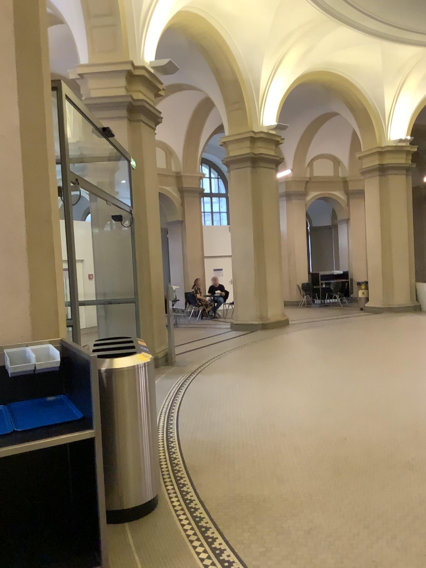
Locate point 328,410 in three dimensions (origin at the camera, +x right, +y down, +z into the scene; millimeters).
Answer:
(1165, 1304, 4773)

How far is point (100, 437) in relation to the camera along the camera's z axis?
2227 mm

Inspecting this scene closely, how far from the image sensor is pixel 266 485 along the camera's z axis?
3.28 meters

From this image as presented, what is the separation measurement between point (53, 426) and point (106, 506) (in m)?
1.05

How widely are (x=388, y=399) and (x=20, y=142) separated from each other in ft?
14.0

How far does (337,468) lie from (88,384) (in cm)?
218

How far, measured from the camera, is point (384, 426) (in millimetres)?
4301

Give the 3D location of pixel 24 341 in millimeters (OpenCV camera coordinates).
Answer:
(-1155, 362, 2859)

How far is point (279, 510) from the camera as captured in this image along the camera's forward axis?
9.69ft

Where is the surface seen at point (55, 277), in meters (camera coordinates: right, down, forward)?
(-1.06, -0.03, 3.14)

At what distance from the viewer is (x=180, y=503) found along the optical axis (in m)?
3.10

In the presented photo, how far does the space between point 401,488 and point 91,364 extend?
7.55 feet

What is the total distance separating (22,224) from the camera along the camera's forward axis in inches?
111

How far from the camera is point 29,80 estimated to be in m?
2.96

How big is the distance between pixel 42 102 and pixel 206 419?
3.20 metres

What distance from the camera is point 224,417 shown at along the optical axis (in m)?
4.74

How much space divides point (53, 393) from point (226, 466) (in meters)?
1.57

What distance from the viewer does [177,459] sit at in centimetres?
377
